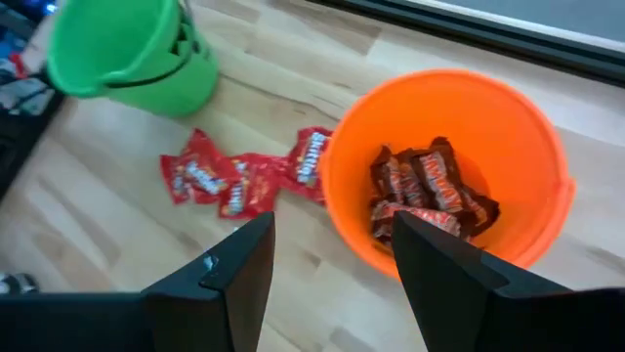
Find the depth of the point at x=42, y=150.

Around 0.519 m.

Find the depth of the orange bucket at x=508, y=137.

Around 0.222 m.

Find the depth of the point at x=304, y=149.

Around 0.353 m.

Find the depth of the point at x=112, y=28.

Around 0.394 m.

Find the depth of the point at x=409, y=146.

Around 0.299 m.

